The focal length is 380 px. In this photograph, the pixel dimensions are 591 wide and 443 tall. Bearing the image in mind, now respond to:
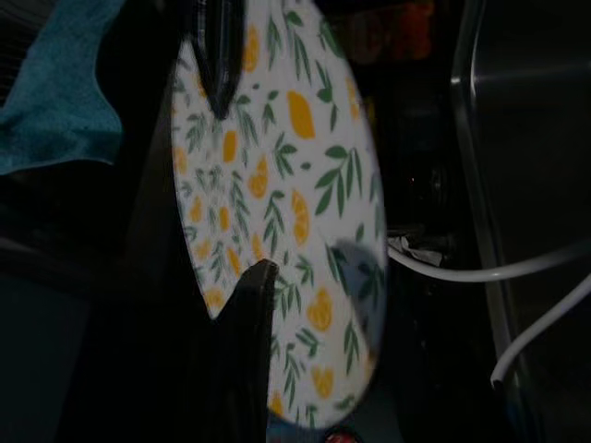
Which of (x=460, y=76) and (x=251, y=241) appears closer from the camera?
(x=251, y=241)

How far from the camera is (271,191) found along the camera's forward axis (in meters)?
0.181

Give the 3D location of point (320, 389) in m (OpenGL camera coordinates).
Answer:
(0.009, -0.073, -0.160)

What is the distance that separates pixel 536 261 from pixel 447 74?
37.0cm

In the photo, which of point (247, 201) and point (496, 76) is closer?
point (247, 201)

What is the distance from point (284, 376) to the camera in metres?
0.183

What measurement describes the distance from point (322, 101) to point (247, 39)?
6.9 cm

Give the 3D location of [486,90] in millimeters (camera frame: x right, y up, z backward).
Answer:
(262, 180, -530)

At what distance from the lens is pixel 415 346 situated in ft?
0.281

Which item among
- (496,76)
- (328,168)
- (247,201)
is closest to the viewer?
(328,168)

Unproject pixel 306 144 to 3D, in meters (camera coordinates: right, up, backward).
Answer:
(0.002, 0.029, -0.150)

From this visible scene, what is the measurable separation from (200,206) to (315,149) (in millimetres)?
134

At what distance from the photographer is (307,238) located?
16.0 cm

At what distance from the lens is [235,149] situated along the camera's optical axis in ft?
0.674

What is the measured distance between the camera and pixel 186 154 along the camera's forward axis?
254 millimetres

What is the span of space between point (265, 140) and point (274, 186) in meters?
0.022

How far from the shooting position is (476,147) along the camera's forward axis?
0.528m

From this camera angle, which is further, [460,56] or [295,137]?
[460,56]

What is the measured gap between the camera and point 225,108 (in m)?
0.206

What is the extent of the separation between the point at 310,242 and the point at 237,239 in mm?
76

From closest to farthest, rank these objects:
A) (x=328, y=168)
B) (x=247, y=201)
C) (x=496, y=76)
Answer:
1. (x=328, y=168)
2. (x=247, y=201)
3. (x=496, y=76)

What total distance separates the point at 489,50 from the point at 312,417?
0.517m

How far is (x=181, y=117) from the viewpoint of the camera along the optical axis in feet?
0.815
